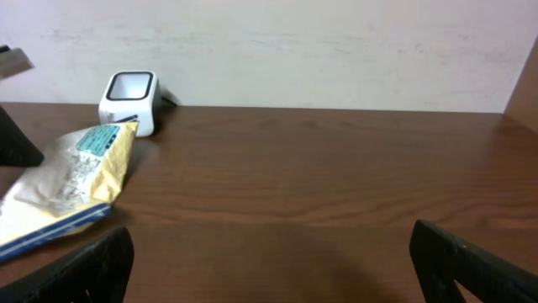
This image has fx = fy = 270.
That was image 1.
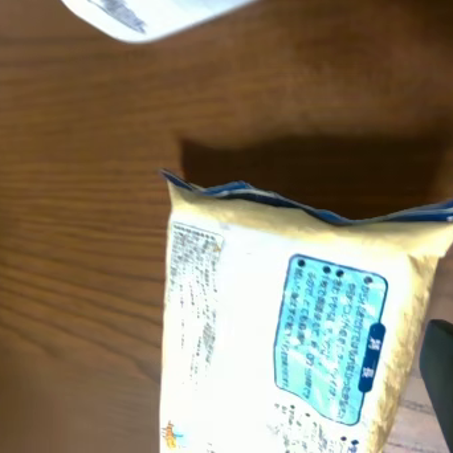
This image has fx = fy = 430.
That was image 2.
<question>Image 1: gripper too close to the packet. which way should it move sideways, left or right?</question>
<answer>Right</answer>
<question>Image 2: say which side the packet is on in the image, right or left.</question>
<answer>Right</answer>
